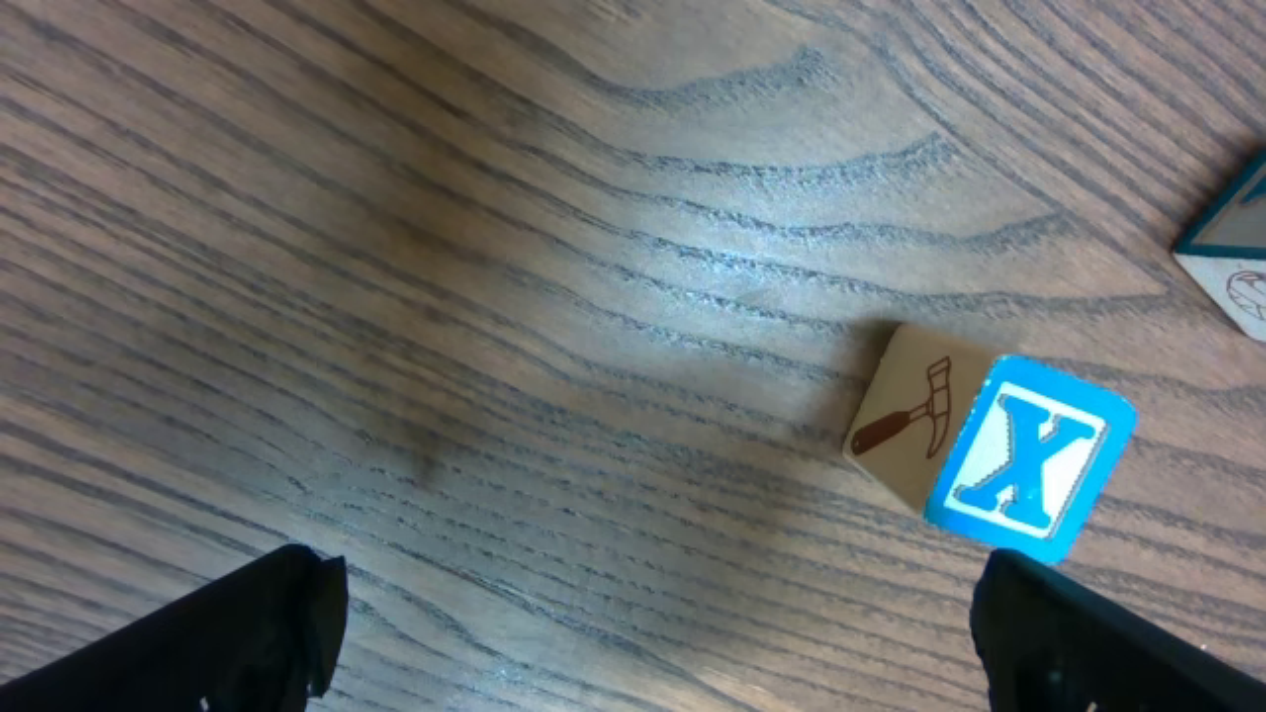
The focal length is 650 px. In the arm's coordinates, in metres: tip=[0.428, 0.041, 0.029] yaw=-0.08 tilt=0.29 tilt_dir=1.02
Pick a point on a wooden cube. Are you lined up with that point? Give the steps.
Wooden cube: at (992, 438)
Where the gripper would land: (606, 488)
Offset right in the picture ≈ 0.061 m
Offset up in the picture ≈ 0.019 m
Picture right, in the arm's axes = (cos(yaw), sin(yaw)) = (cos(-0.08), sin(-0.08)) = (0.997, -0.080)
Picture up, in the arm's axes = (-sin(yaw), cos(yaw)) = (0.080, 0.997)
Move = offset right × picture right + offset up × picture up = 0.061 × (0.997, -0.080) + 0.019 × (0.080, 0.997) = (0.062, 0.014) m
Goal = tip + move = (0.428, 0.041) + (0.062, 0.014) = (0.490, 0.055) m
Length of the move = √(0.062² + 0.014²) = 0.064 m
Lined up (within 0.02 m)? 0.064 ≥ 0.02, so no
